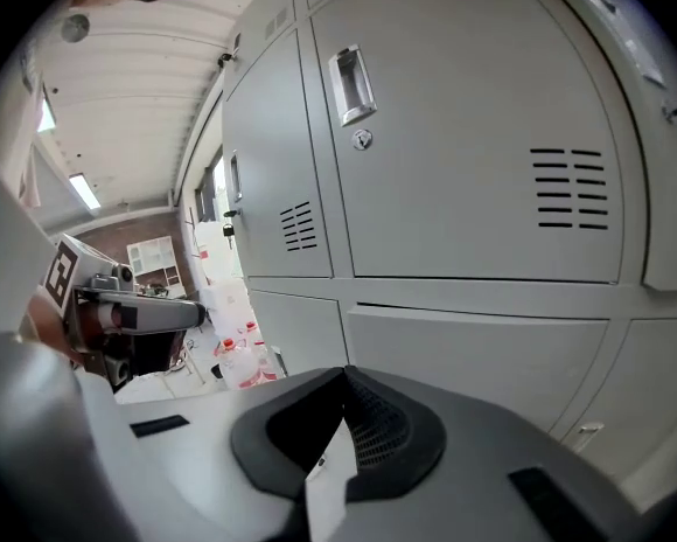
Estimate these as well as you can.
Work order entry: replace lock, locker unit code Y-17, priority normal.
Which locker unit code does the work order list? Locker unit Y-17.
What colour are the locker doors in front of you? The locker doors are grey.
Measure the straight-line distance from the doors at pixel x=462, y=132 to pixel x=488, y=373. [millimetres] Close to 217 mm.
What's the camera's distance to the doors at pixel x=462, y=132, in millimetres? I'd say 101 mm.
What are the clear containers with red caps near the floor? They are clear plastic bottles.
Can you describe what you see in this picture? Your dark gripper is in front of a bank of grey metal lockers, with a room to the left containing bottles, some equipment and ceiling lights.
